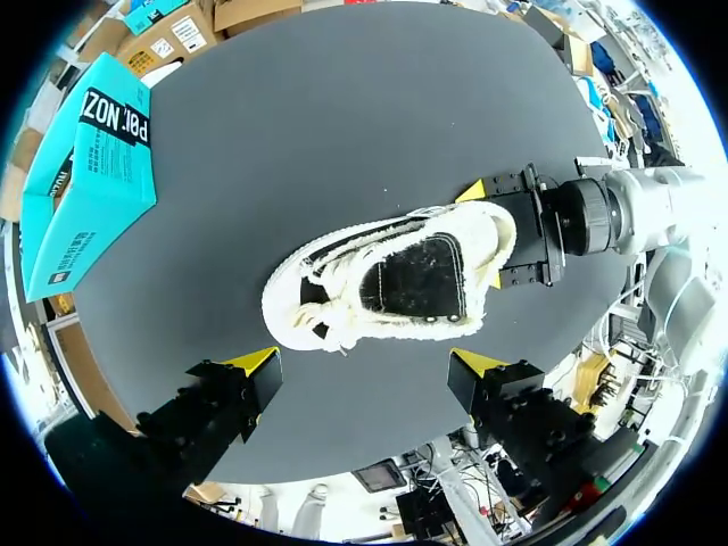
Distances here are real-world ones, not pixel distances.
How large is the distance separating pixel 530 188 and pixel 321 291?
0.236 meters

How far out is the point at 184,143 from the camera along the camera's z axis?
8.10 inches

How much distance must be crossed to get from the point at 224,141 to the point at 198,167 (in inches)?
1.71

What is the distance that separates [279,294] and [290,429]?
207mm

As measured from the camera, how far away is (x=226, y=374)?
2.72 inches

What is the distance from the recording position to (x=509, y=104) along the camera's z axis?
0.809 feet

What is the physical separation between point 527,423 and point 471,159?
0.909 feet

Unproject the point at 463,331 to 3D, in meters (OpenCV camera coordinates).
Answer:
(0.069, 0.046, 0.158)

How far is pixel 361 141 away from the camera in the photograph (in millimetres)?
233

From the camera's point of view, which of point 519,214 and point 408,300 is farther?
point 519,214

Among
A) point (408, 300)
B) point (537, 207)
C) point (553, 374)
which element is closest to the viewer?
point (408, 300)

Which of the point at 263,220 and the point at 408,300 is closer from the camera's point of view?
the point at 408,300

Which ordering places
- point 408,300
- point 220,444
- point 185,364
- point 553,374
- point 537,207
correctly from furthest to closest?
point 553,374 > point 185,364 > point 537,207 > point 408,300 > point 220,444

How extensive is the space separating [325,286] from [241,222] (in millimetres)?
129

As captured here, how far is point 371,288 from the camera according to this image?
166mm

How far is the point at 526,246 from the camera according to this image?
0.879 feet

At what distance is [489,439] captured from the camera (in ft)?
0.199

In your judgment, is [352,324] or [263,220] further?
[263,220]

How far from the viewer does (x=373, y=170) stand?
9.35 inches

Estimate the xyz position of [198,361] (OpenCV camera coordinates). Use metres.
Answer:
(-0.214, 0.120, 0.235)

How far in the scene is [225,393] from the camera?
0.063 meters

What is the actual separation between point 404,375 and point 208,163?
342 millimetres

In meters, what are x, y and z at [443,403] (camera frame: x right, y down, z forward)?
(0.105, 0.186, 0.280)
